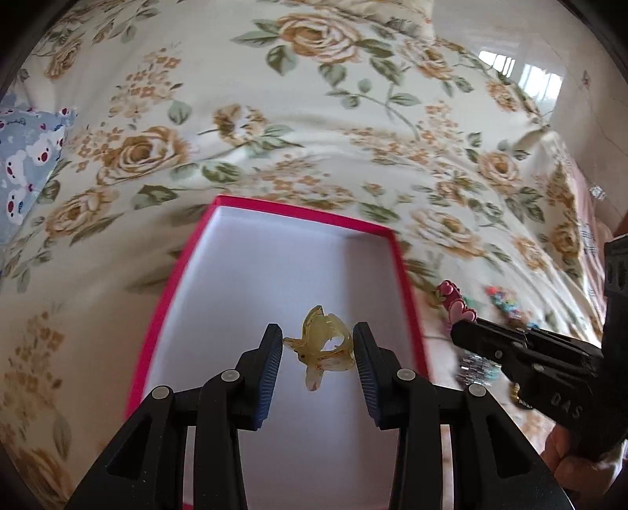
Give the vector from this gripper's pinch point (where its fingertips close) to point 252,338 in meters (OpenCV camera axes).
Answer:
(-0.053, 0.021, 0.053)

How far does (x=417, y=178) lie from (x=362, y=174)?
129mm

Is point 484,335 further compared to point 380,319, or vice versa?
point 380,319

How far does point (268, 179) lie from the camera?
34.4 cm

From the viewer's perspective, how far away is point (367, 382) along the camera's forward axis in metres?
0.087

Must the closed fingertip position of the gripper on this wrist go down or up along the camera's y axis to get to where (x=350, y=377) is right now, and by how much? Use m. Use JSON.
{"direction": "down", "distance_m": 0.052}

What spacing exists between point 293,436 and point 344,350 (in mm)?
91

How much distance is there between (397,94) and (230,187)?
1.302 feet

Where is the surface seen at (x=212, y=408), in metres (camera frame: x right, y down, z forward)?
(-0.033, 0.043, 0.060)

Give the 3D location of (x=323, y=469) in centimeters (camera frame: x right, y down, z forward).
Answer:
(0.3, 14.2, 12.7)

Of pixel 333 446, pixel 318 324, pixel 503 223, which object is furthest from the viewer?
pixel 503 223

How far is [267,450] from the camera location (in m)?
0.131

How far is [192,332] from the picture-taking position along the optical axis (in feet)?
0.563

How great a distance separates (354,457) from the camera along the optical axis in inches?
5.36

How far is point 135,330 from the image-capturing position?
0.160 meters

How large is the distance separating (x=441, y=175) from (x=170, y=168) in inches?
21.29

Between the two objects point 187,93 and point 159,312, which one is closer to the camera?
point 159,312

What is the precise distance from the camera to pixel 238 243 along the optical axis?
0.244m

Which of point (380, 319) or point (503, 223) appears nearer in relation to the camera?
point (380, 319)

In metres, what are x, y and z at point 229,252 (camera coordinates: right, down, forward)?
(-0.090, -0.017, 0.233)

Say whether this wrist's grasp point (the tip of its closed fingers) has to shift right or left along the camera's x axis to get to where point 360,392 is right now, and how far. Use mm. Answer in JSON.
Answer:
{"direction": "right", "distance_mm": 34}

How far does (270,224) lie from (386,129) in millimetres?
352

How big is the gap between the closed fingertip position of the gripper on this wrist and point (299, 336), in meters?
0.069

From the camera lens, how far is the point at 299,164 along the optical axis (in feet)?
1.260

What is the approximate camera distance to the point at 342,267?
0.838ft

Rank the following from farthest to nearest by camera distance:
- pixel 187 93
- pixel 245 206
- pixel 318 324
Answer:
pixel 187 93 > pixel 245 206 > pixel 318 324

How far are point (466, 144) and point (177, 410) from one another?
697 mm
